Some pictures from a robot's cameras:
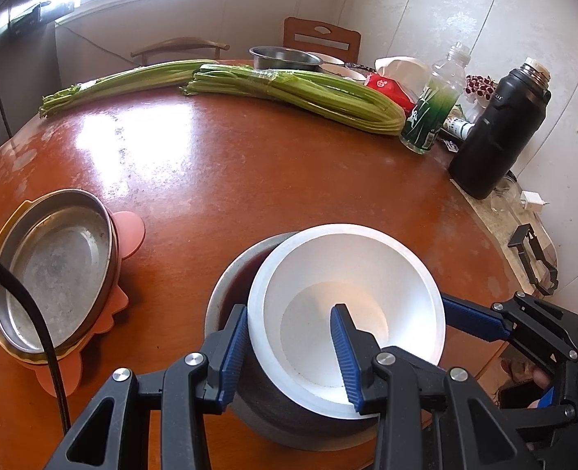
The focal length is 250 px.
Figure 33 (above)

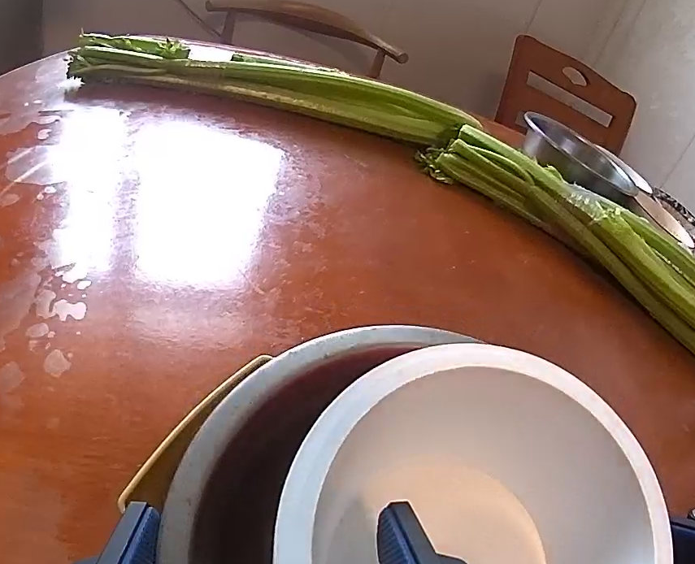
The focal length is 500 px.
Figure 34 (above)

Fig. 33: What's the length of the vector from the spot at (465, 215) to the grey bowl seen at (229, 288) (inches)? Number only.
14.6
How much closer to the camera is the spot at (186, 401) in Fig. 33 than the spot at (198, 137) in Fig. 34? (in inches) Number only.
12.8
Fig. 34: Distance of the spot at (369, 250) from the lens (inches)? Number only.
13.2
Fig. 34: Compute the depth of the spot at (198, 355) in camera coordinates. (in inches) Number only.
8.7
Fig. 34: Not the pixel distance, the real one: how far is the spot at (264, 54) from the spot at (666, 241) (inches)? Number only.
20.6
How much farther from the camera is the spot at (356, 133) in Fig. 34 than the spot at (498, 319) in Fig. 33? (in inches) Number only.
15.3
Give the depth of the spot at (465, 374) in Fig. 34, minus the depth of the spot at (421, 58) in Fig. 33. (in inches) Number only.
-24.0
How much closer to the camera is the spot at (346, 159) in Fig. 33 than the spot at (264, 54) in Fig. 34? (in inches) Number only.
10.9
